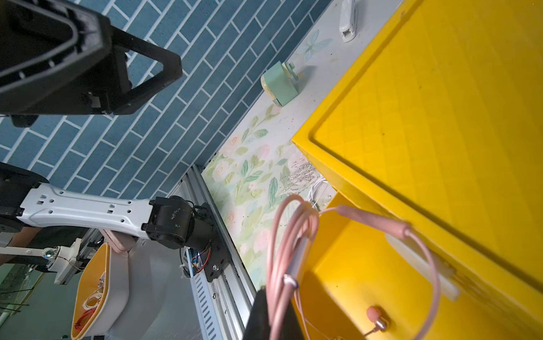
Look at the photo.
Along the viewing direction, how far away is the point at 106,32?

The point at 106,32 sits about 4.3 in away.

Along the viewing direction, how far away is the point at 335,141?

The point at 335,141 sits about 5.0 in away.

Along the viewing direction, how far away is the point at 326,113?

The point at 326,113 sits about 5.5 in away.

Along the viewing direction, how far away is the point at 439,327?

The point at 439,327 sits about 8.3 in away.

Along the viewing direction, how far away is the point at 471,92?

The point at 471,92 sits about 3.8 in away.

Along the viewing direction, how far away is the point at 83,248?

The point at 83,248 sits about 36.4 in away.

